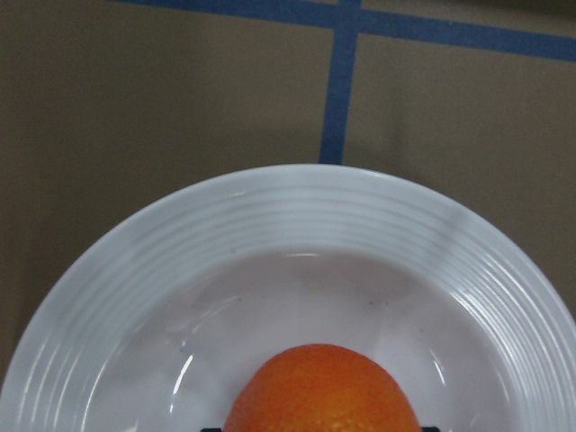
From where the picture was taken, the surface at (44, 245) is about 6.9 in away.
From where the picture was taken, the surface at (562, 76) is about 7.0 in away.
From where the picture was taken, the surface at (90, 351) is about 5.7 in away.
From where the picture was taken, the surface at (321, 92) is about 6.9 in away.
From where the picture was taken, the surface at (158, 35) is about 6.8 in away.
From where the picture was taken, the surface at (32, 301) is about 6.9 in away.
